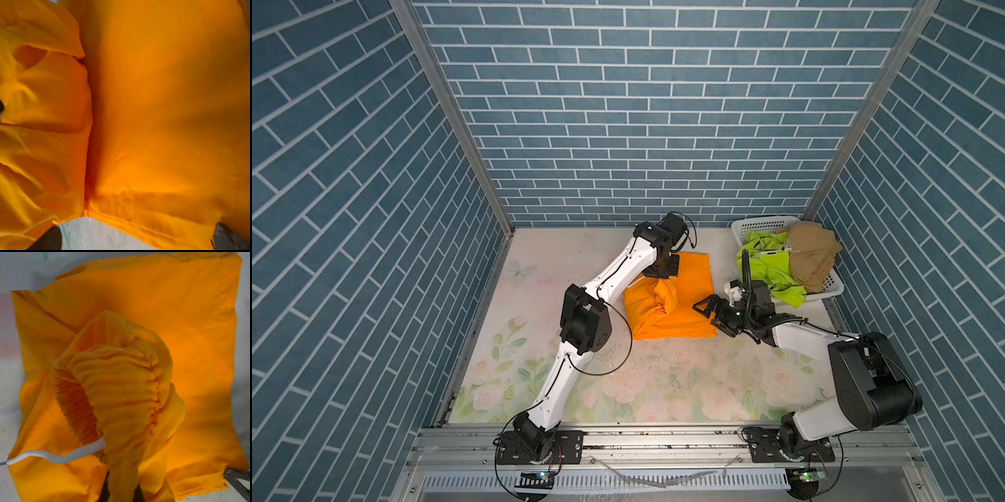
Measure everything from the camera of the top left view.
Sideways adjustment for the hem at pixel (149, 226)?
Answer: right: 14 mm
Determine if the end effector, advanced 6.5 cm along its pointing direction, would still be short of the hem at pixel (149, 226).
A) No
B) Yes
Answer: A)
